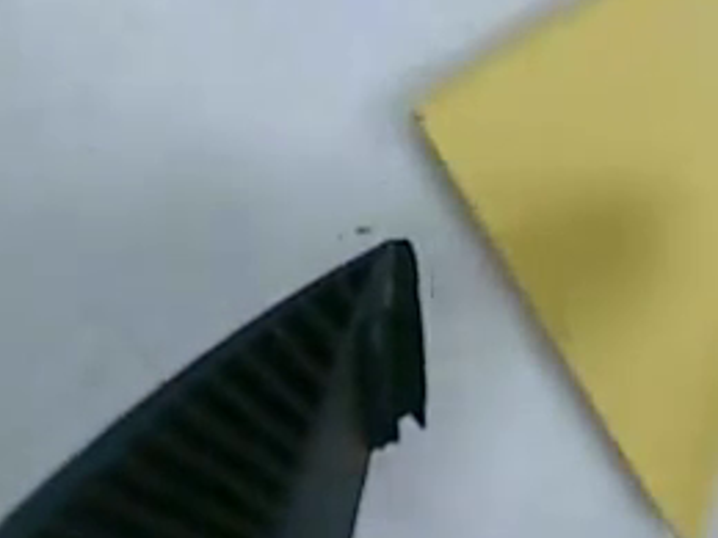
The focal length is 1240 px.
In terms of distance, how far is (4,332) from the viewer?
6.84 inches

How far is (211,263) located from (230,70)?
2.6cm

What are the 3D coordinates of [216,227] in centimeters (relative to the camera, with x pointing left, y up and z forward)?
(1.8, 0.6, 16.5)

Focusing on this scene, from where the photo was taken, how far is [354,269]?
0.129 m

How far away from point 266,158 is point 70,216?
0.089 ft

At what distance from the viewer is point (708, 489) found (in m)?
0.164

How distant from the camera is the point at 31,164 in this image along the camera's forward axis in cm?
16.6

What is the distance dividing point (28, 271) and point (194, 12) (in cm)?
4.2

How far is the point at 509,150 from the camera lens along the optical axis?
6.07 inches

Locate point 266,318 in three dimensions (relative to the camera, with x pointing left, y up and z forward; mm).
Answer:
(9, -5, 122)

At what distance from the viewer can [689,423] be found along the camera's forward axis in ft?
0.530

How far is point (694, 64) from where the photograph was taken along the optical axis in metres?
0.148

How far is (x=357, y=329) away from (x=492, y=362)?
4.8 centimetres

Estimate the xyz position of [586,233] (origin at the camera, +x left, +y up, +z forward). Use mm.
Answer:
(-29, 4, 156)

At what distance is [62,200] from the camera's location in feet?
0.549

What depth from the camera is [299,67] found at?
0.157 m

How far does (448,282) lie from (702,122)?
0.039m
